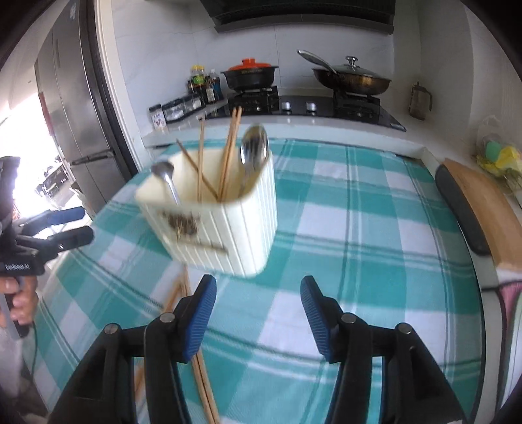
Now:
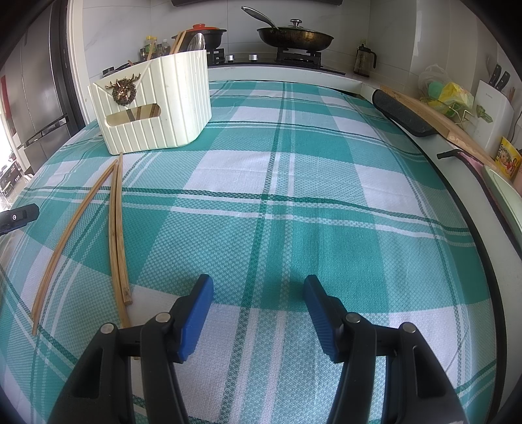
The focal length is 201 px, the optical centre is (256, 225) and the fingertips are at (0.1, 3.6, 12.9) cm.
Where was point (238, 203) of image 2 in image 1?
[302, 367]
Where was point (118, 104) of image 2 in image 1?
[177, 232]
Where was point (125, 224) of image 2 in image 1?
[208, 370]
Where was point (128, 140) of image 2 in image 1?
[191, 257]
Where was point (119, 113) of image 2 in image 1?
[180, 240]
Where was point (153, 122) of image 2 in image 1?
[220, 256]
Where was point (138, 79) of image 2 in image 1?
[199, 221]
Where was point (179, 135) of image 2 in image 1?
[247, 268]
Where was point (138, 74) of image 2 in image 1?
[198, 216]
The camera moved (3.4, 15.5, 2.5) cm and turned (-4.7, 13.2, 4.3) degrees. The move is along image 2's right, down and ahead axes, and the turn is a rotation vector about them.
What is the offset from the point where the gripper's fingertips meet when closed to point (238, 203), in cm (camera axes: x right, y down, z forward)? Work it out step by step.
In image 1: (302, 367)
Lens distortion: too large to triangulate
Estimated depth: about 17.1 cm
Right of the camera = (x - centre x) * depth / focal length = (238 - 256) * 17.1 / 201 = -1.5 cm
Down from the camera = (y - centre y) * depth / focal length = (203 - 225) * 17.1 / 201 = -1.9 cm
Offset = (right, down, depth) - fingertips = (-1.5, -1.9, 17.1) - (0.1, 3.6, 12.9) = (-1.6, -5.5, 4.2) cm
Is that point where the fingertips would close? no
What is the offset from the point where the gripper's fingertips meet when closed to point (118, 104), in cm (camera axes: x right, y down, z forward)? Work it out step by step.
In image 1: (177, 232)
Lens distortion: too large to triangulate
Estimated depth: about 17.6 cm
Right of the camera: about -17.8 cm
Down from the camera: about -15.5 cm
Offset = (right, down, depth) - fingertips = (-17.8, -15.5, 17.6) - (0.1, 3.6, 12.9) = (-17.9, -19.1, 4.7) cm
Is that point where the fingertips would close? no
